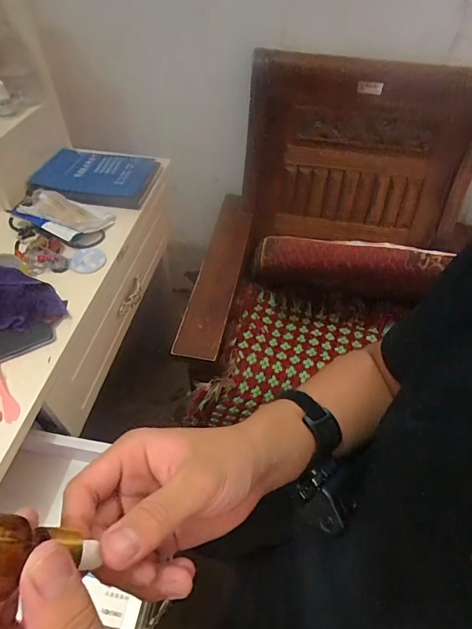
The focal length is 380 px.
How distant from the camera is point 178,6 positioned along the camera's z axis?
0.733 metres

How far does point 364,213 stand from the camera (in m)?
1.139

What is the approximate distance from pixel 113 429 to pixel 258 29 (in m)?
1.120

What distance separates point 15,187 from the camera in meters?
0.753

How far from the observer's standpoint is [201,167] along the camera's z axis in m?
1.384

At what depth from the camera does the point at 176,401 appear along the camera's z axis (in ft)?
4.240

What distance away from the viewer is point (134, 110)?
1.099 meters

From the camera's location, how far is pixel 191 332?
84.9cm

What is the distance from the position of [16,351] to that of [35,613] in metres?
0.493

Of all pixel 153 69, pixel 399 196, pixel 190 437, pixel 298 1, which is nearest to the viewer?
pixel 190 437

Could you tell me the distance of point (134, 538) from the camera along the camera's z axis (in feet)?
0.563

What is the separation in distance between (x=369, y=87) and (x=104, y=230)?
2.252 ft

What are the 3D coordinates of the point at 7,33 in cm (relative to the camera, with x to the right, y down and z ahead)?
(-41.8, -51.5, 69.3)

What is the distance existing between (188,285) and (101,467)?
125.0 cm

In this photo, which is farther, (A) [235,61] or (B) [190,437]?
(A) [235,61]

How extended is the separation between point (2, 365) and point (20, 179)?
0.423 metres

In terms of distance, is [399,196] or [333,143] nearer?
[333,143]

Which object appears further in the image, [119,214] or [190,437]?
[119,214]

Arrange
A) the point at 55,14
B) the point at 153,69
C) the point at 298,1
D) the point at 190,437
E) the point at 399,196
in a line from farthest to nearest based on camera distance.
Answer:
1. the point at 399,196
2. the point at 153,69
3. the point at 55,14
4. the point at 298,1
5. the point at 190,437

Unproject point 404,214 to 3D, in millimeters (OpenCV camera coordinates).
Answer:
(523, -313, 1179)

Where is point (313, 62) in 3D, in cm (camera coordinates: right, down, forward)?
(17.0, -55.0, 82.6)

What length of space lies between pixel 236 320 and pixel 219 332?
0.445ft

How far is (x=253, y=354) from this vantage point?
928 millimetres
